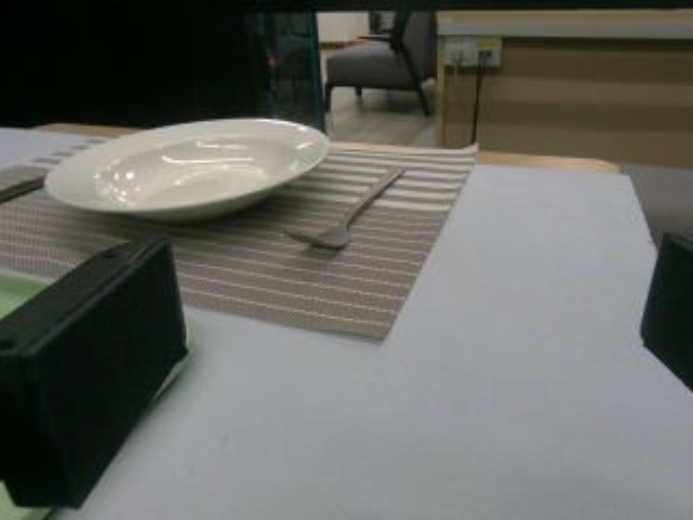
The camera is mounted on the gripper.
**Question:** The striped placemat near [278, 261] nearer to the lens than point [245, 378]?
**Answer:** No

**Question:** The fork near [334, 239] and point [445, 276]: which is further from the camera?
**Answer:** The fork near [334, 239]

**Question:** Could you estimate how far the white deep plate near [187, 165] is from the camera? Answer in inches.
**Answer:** About 17.3 inches

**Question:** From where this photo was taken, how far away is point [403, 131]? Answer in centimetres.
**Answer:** About 309.7 centimetres

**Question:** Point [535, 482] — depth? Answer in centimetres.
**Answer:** About 15.6 centimetres

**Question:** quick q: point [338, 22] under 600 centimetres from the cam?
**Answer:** Yes

